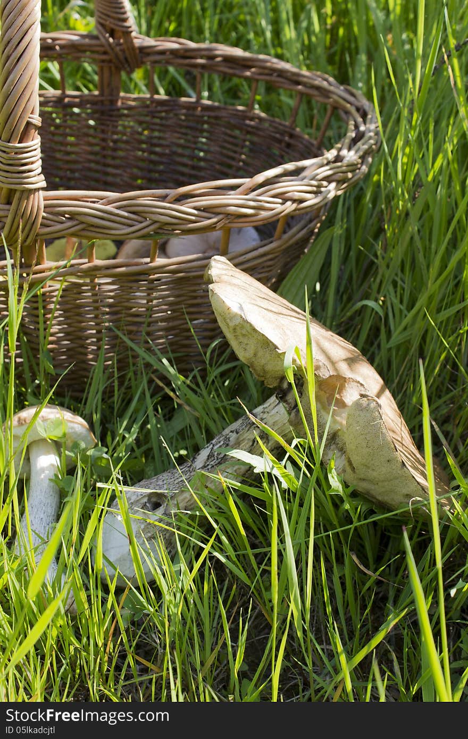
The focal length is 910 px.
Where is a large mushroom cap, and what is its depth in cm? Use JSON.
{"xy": [331, 354], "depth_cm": 45.5}
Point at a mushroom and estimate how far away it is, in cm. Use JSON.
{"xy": [339, 422], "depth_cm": 44.2}
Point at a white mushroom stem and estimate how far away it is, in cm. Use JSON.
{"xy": [187, 488], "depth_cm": 49.2}
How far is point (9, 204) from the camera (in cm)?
50.2
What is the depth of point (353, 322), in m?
0.646
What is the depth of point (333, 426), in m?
0.446
